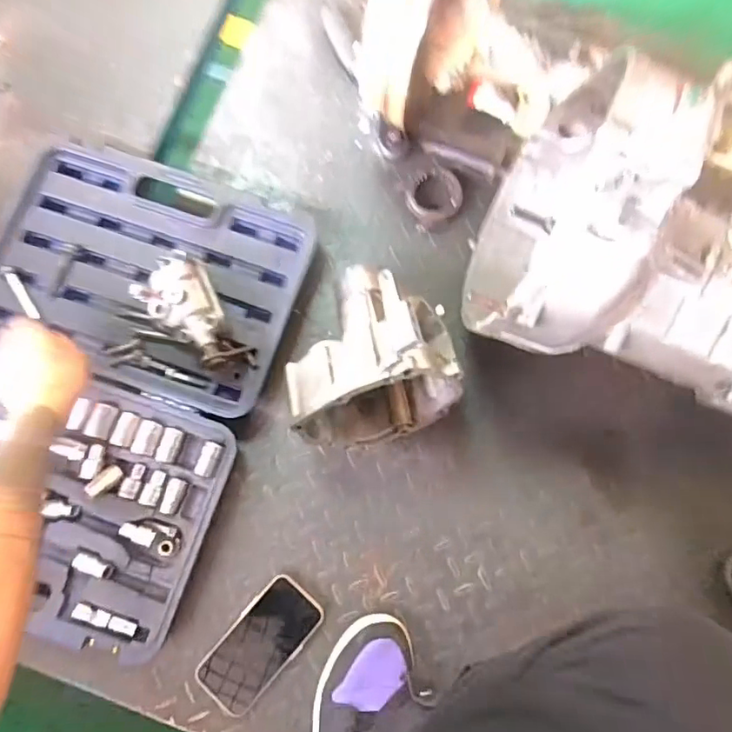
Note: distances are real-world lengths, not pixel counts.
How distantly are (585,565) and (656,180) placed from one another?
42.9cm

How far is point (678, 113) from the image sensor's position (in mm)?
427

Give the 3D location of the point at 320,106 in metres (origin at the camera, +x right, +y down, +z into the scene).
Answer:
(-0.062, -0.355, 0.736)

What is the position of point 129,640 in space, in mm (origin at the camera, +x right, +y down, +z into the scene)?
(-255, 297, 582)

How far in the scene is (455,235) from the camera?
2.319 ft

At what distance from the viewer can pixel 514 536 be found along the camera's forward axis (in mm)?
649

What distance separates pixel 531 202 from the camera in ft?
2.164

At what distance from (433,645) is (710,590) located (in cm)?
32.7

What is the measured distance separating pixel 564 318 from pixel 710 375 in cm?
18.6

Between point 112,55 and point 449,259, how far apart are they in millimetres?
565

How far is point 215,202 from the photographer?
2.230 feet

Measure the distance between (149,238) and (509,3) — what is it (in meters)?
0.585

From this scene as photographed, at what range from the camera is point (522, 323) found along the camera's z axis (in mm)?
490

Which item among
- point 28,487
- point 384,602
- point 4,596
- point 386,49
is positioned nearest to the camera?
point 4,596

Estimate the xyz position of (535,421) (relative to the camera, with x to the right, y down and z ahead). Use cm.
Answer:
(21.2, 6.9, 67.4)

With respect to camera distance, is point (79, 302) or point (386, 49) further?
point (79, 302)

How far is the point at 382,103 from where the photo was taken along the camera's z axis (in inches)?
23.96

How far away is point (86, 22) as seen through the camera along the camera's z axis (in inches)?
31.03

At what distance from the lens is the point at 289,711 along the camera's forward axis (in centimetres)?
60.6

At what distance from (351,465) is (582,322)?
1.040ft

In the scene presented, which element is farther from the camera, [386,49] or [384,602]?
[384,602]

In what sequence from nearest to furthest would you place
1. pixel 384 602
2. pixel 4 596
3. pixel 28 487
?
pixel 4 596 → pixel 28 487 → pixel 384 602
